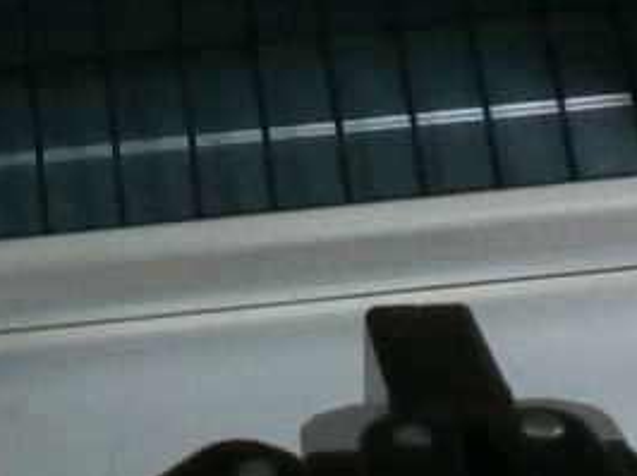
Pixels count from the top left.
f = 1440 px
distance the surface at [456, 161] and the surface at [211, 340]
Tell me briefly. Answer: roughly 10.5 centimeters
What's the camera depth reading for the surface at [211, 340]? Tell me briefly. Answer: Roughly 50.5 centimeters from the viewpoint.
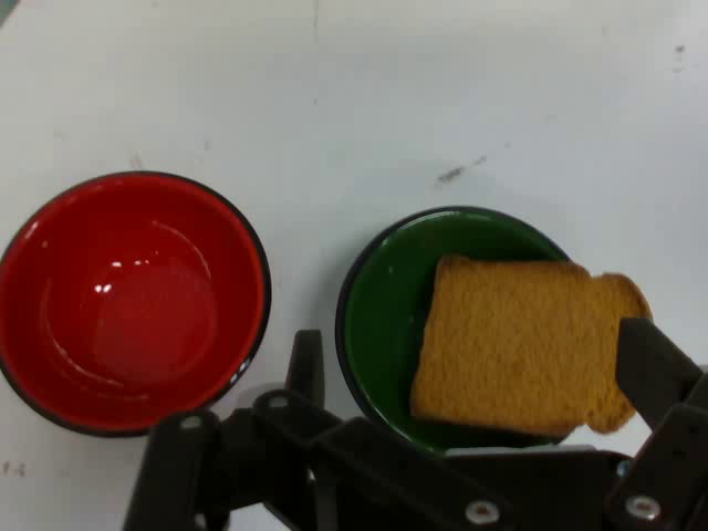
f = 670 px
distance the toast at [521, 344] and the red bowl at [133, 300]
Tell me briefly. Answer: roughly 24.1 centimeters
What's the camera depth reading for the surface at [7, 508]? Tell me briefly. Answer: Roughly 39.7 centimeters from the viewpoint.
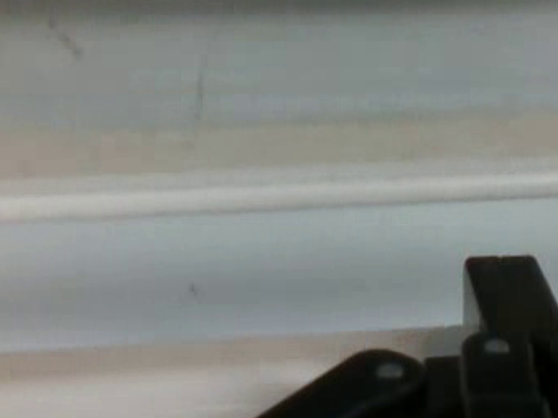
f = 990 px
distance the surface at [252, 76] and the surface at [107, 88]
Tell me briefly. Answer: roughly 6.4 centimeters
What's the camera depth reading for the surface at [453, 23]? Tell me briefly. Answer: Roughly 45.2 centimeters from the viewpoint.
